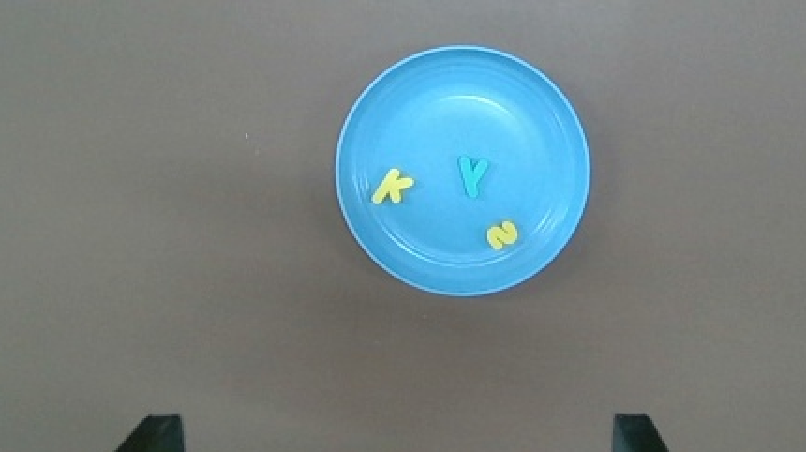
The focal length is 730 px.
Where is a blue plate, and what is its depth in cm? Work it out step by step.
Location: (463, 156)
Edges: (336, 171), (589, 171)
Size in pixels = 589 − 336 = 253 px
Physical size ≈ 19.8 cm
Depth = focal length × physical size ÷ size in pixels = 730 × 19.8 ÷ 253 = 57.1 cm
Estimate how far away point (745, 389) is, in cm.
61.3
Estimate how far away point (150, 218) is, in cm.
60.3
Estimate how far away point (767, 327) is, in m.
0.605
